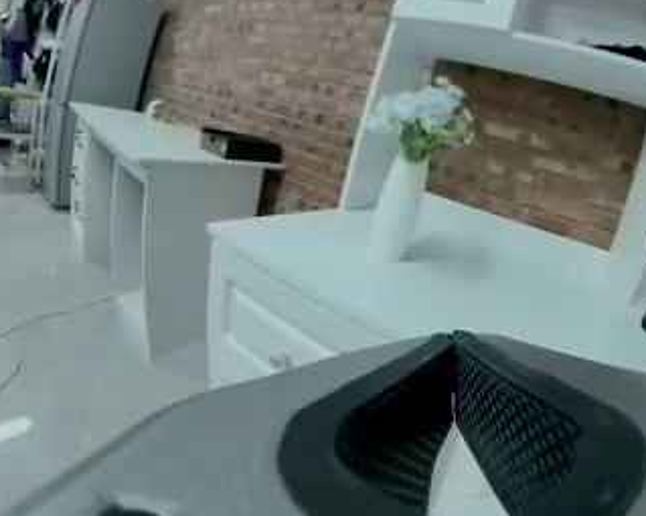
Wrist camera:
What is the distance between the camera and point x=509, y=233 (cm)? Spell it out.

Sixty-nine centimetres.

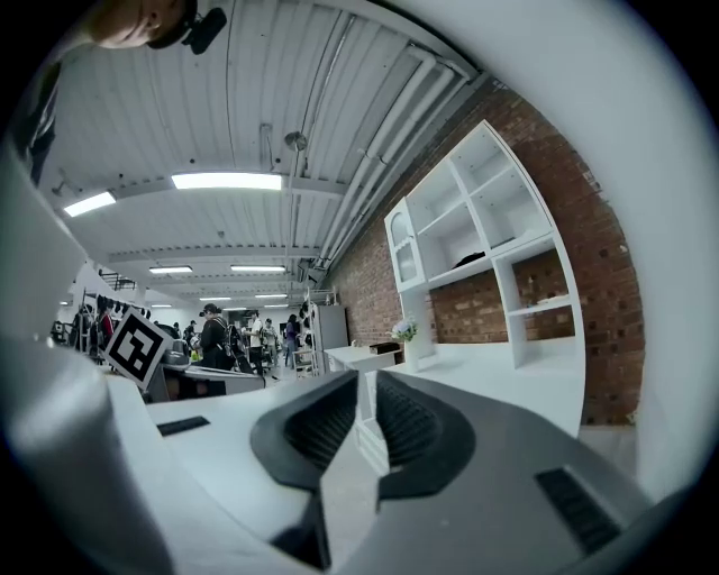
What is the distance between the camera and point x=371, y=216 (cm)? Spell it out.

Two hundred twenty-three centimetres.

